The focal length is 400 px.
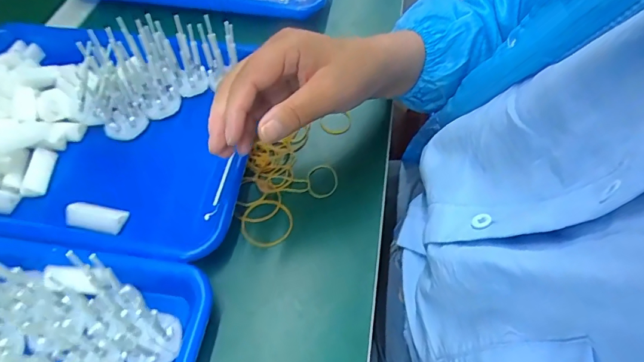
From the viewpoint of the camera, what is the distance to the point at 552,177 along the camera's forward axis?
0.230m

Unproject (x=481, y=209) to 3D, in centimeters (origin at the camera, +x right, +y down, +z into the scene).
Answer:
(10.3, 1.9, 25.8)

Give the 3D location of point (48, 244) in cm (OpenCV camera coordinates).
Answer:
(-20.8, 4.8, 30.2)

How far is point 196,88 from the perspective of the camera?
424 millimetres

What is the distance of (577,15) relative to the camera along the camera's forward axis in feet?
0.723

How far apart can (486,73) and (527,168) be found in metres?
0.086

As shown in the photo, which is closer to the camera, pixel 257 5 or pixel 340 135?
pixel 340 135

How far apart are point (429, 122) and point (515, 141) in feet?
0.506

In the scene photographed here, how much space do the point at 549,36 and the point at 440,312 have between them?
0.183m

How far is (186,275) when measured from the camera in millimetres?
294

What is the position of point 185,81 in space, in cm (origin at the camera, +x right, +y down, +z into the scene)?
(-14.3, -10.4, 41.7)

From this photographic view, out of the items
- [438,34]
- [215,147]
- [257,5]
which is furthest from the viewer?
[257,5]

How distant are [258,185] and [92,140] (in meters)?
0.178

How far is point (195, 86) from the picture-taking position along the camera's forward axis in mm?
422

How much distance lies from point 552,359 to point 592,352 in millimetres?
19

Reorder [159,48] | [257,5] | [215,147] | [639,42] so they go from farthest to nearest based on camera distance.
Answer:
1. [257,5]
2. [159,48]
3. [215,147]
4. [639,42]

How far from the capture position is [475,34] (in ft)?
1.116

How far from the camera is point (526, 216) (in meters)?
0.230

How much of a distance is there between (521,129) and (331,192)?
6.69 inches

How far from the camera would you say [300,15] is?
1.634 feet

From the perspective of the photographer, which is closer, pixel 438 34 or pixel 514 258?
pixel 514 258

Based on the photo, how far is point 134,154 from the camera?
419 mm

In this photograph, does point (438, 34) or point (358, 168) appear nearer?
point (438, 34)
